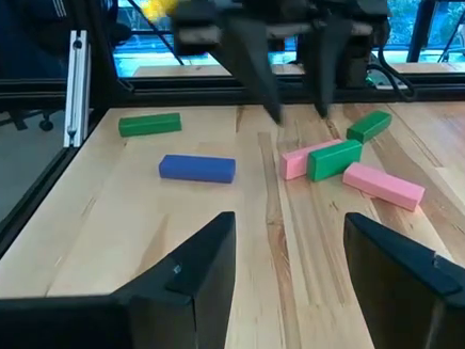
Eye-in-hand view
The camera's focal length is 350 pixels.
Query: Is it accurate to tell a viewer of this photo that the blue block seen at (212, 170) sits on the right side of the pink block seen at (379, 184)?
Result: no
Query: Scanning sideways across the image, starting from which edge, right or left, would the pink block seen at (379, 184) turn up later?
Result: left
Query: Which way would you flick the green block seen at (331, 159), right or left from the camera's view, to widen its gap to the blue block seen at (212, 170)?
Result: right
